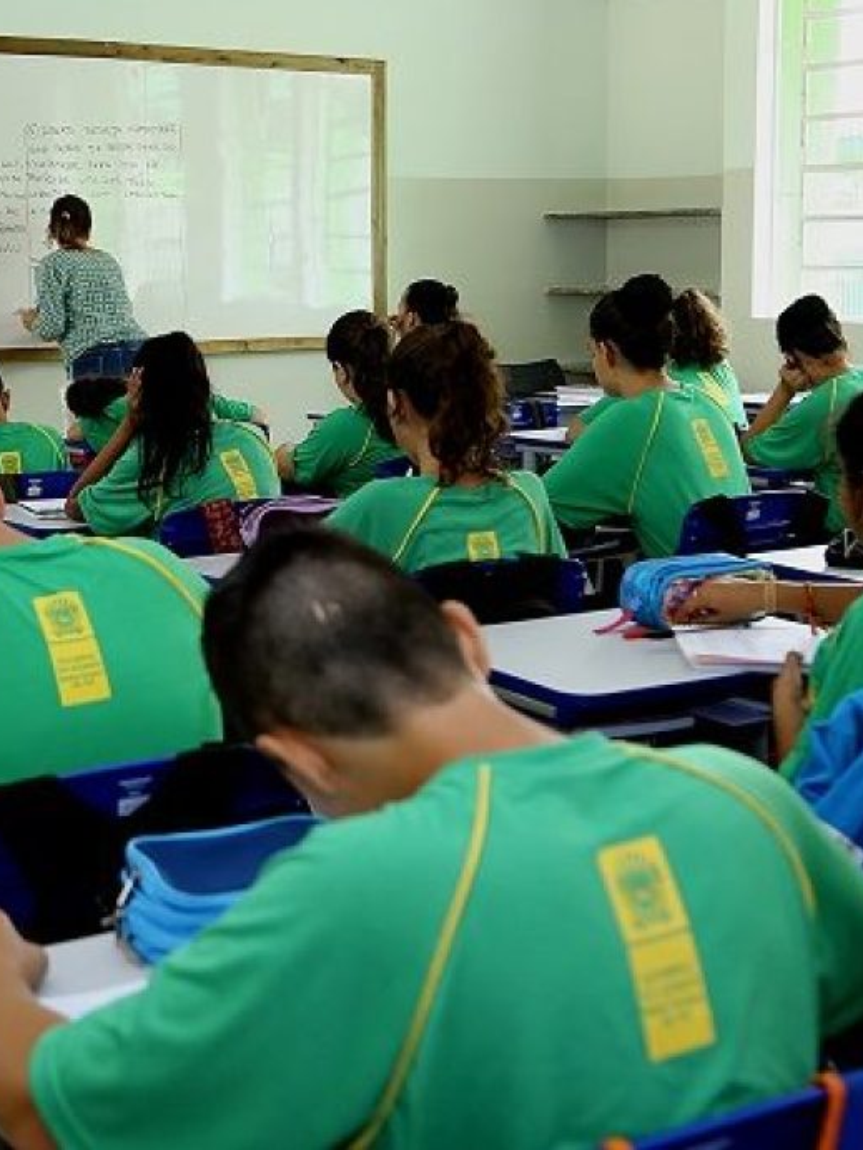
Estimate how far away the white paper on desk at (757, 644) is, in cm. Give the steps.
Opposite edges: (674, 641), (820, 641)
Real size ~ 23.3 cm
Size in the image = 820 - 674 = 146 px
Focal length ~ 1790 px
Distance from the camera = focal length * real size / size in the image = 1790 * 23.3 / 146 = 285.7 cm
